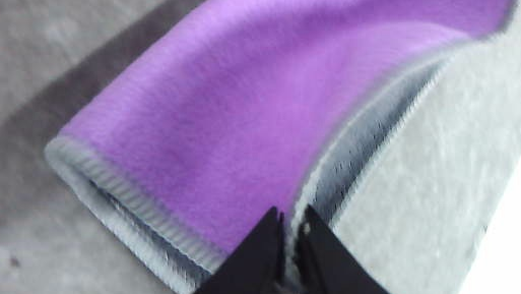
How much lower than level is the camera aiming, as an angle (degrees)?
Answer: about 49 degrees
